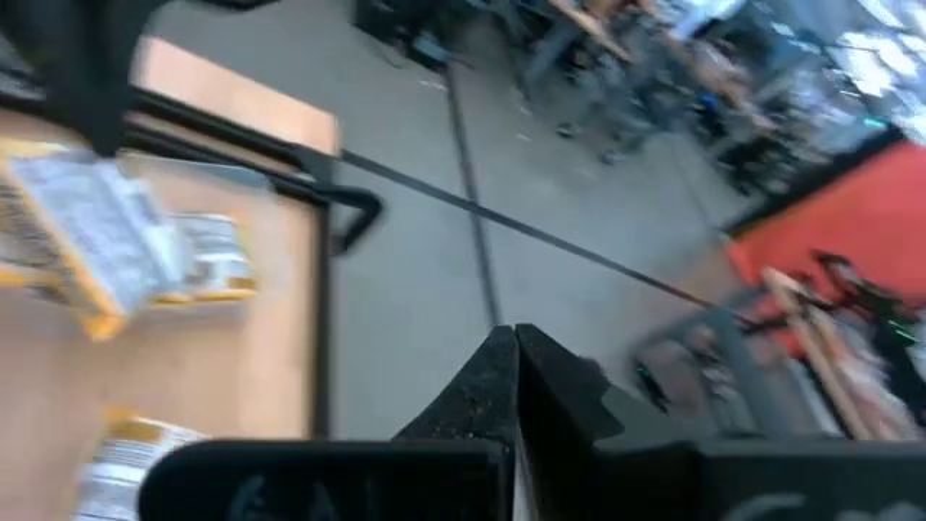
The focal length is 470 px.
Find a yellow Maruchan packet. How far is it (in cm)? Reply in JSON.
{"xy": [75, 216], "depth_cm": 31.5}
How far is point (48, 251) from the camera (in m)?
0.297
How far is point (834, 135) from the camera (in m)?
4.040
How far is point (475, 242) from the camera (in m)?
2.232
